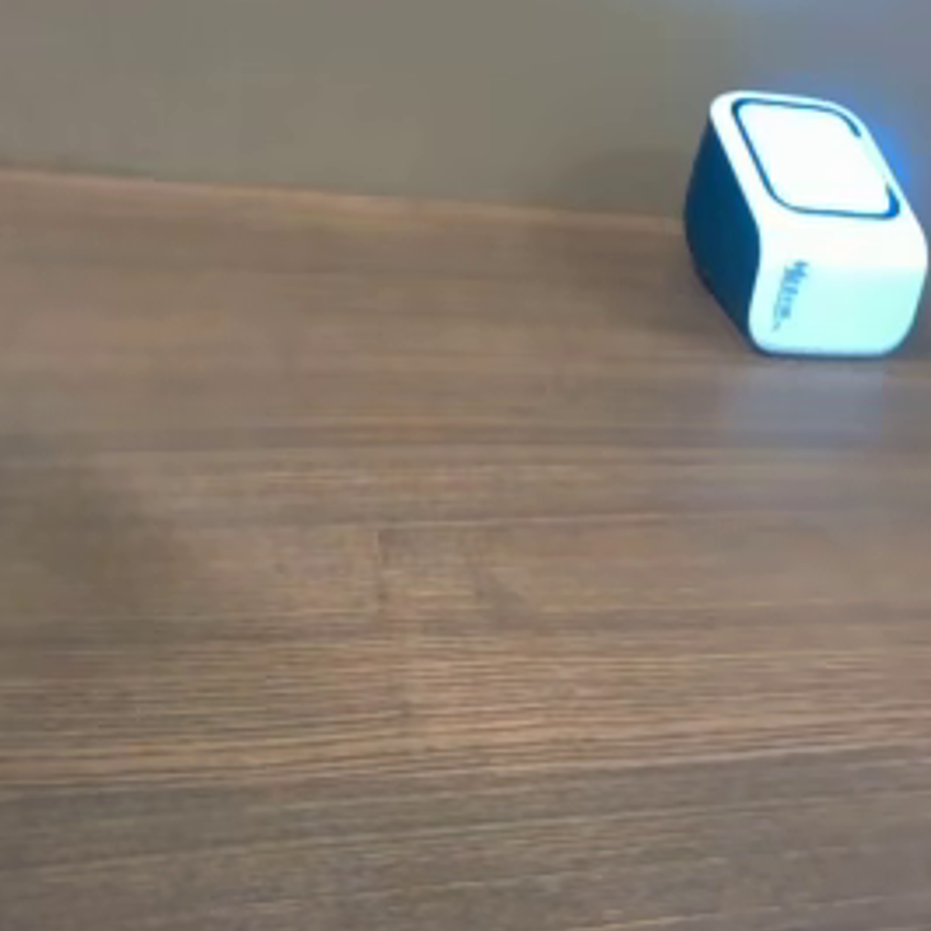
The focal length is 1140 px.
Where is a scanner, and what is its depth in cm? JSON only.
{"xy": [806, 222], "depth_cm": 51.2}
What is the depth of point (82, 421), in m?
0.403
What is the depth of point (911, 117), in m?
0.651
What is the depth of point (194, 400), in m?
0.425
